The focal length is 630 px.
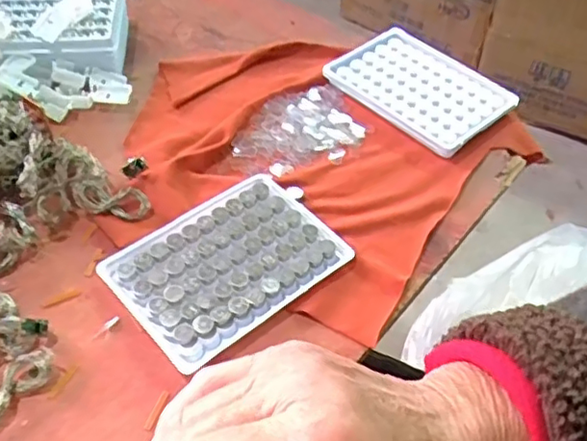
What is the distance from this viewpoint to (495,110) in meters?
0.49

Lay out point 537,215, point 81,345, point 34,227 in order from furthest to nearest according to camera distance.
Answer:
point 537,215
point 34,227
point 81,345

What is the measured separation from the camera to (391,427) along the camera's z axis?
20.7 cm

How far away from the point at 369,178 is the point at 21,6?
0.33 m

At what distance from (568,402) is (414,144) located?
27.1 centimetres

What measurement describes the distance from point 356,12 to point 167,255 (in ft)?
4.24

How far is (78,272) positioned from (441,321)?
0.57 meters

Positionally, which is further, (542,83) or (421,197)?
(542,83)

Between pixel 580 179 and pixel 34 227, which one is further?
pixel 580 179

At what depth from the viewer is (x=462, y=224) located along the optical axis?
423 millimetres

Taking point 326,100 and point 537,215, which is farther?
point 537,215

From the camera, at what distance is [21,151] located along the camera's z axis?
0.40m

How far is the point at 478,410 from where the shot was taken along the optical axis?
243 millimetres

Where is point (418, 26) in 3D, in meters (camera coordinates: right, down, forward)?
(0.295, -0.460, 1.484)

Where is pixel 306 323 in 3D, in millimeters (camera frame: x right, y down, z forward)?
(8, 60, 365)

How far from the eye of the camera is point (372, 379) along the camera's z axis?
239 millimetres

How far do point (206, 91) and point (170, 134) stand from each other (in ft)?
0.18

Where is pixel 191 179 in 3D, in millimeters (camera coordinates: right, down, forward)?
(-71, -28, 434)

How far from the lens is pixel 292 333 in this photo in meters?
0.36

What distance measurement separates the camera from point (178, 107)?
49.1cm

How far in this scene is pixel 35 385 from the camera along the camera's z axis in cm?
32.9

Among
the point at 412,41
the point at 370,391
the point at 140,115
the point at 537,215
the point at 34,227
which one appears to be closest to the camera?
the point at 370,391

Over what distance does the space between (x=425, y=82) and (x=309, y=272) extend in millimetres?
218
